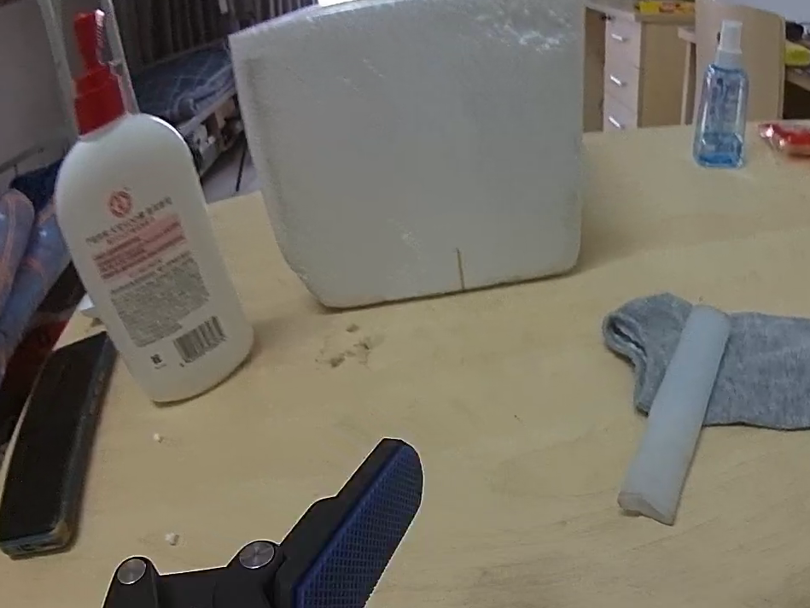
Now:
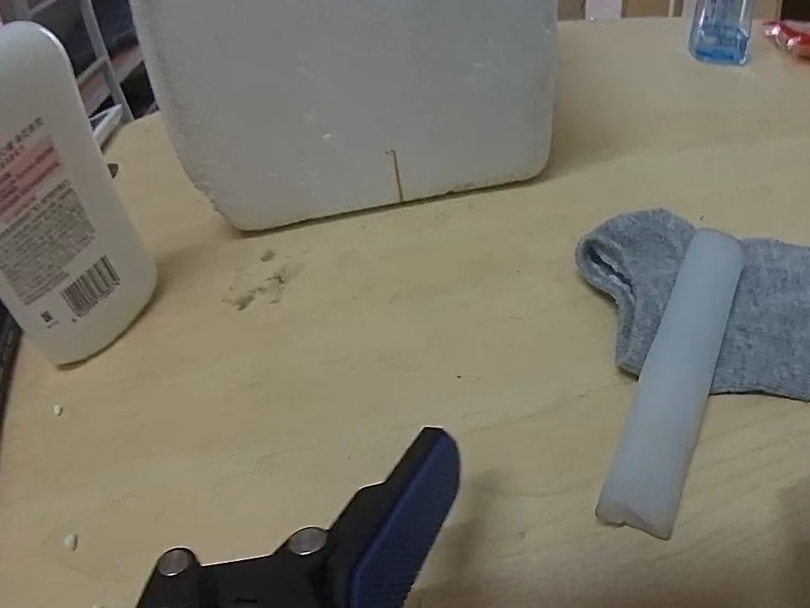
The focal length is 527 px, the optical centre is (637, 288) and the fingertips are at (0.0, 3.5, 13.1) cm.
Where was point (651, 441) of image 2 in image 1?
[658, 456]
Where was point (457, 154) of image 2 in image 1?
[507, 252]
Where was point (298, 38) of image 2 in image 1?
[384, 158]
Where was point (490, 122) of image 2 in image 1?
[533, 228]
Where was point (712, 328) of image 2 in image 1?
[705, 377]
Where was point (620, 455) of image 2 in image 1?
[634, 465]
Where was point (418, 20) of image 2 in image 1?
[477, 149]
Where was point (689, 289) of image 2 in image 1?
[687, 350]
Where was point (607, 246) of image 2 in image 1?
[625, 321]
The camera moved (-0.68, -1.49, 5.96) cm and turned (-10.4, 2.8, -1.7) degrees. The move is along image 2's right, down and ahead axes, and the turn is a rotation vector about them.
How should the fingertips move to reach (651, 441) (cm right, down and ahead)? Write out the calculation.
Same point in image 1: (658, 456)
Lens distortion: small
Without the rotation = (658, 456) rotated by (10.4, -2.8, 1.7) degrees = (628, 355)
Disparity in y = 355 - 441 = -86 px
Pixels from centre = 355 - 288 = 67 px
Depth = (focal length * move down - pixels from centre * move ahead) / disparity = (527 * (-1.49) - 67 * 5.96) / (-86) = (-785.23 - 399.32) / (-86) = -1184.55 / (-86) = 13.8 cm
Right of the camera = (x - centre x) * depth / focal length = (651 - 637) * 13.8 / 527 = 0.4 cm
Down from the camera = (y - centre y) * depth / focal length = (441 - 288) * 13.8 / 527 = 4.0 cm
Offset = (right, down, depth) - fingertips = (0.4, 4.0, 13.8) - (0.0, 3.5, 13.1) = (0.4, 0.5, 0.7) cm
If I closed now, would that point be between the fingertips? yes
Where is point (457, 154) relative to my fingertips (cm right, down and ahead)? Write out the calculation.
Same point in image 1: (507, 252)
Lens distortion: too large to triangulate
Estimated depth ≈ 20.9 cm
Right of the camera ≈ -7.6 cm
Down from the camera ≈ -5.7 cm
Offset = (right, down, depth) - fingertips = (-7.6, -5.7, 20.9) - (0.0, 3.5, 13.1) = (-7.6, -9.2, 7.8) cm
If I closed now, would that point be between the fingertips? no
